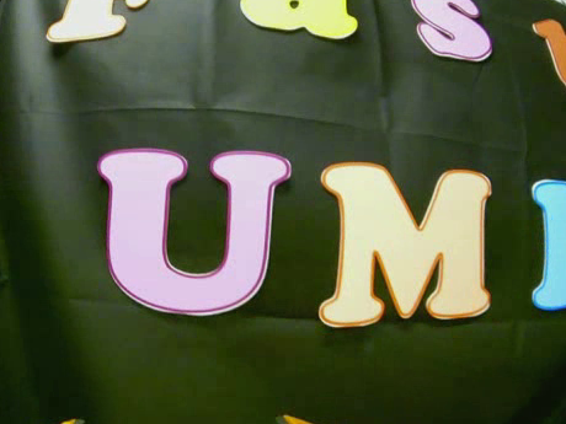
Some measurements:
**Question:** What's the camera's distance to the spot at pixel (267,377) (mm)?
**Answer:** ~607 mm

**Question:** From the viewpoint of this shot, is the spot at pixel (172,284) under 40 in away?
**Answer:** Yes

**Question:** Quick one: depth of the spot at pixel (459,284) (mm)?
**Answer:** ~641 mm

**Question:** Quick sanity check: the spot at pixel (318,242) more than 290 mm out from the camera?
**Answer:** Yes

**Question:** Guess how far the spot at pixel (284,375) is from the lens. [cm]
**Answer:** ~61.0 cm

